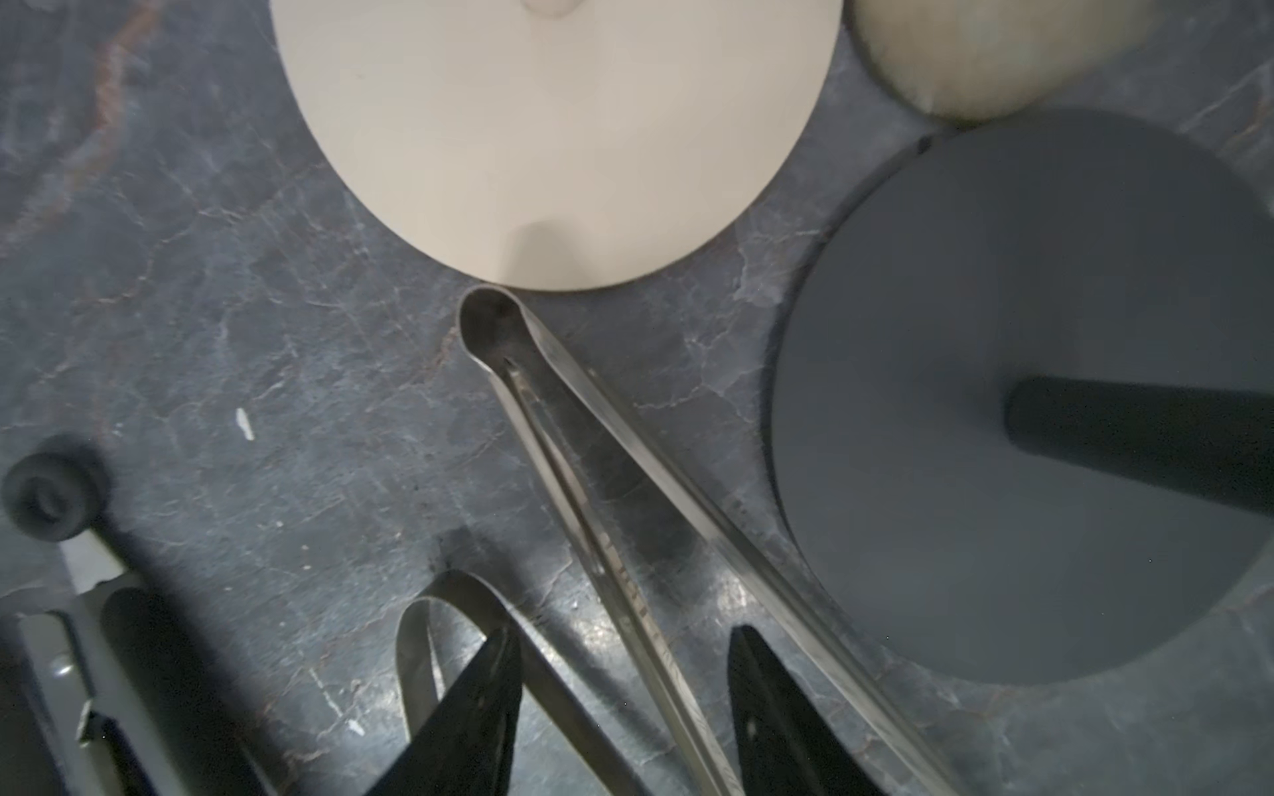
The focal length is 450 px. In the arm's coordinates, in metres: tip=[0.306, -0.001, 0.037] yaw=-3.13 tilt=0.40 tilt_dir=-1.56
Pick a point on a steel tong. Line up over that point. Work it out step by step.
Steel tong: at (625, 578)
Where the gripper would land: (626, 582)
Error right in the image ≈ -0.001 m
Error up in the image ≈ 0.001 m
Image right, in the arm's axes = (cos(yaw), sin(yaw)) = (cos(-3.13), sin(-3.13)) = (-1.000, -0.012)
Image up, in the arm's axes = (-sin(yaw), cos(yaw)) = (0.012, -1.000)
Move = error right × image right + error up × image up = -0.001 × (-1.000, -0.012) + 0.001 × (0.012, -1.000) = (0.001, -0.001) m
New position = tip + move = (0.306, -0.001) + (0.001, -0.001) = (0.307, -0.002) m
Distance to move = √(0.001² + (-0.001)²) = 0.001 m
Lined up already (within 0.02 m)? 0.001 < 0.02, so yes
